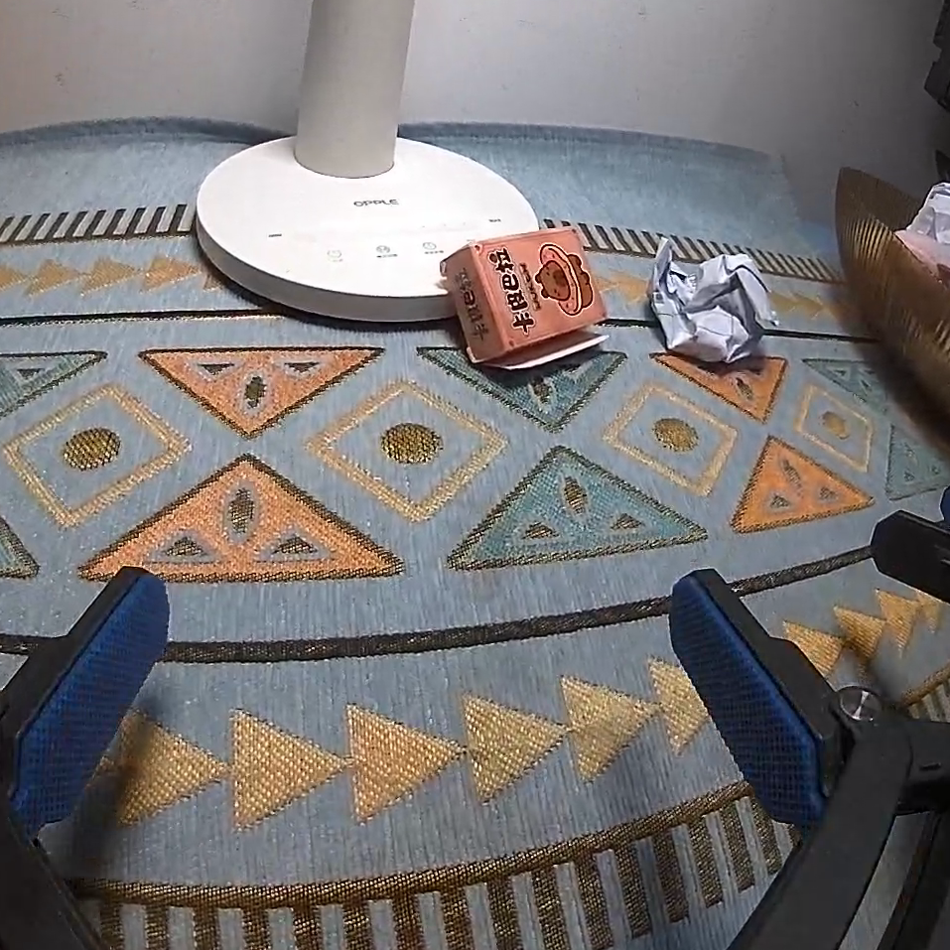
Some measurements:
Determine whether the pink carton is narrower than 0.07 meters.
Yes
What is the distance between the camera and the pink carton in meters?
Around 0.211 meters
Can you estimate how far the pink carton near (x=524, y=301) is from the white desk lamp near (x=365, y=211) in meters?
Around 0.089 meters
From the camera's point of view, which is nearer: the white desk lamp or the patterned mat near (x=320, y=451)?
The patterned mat
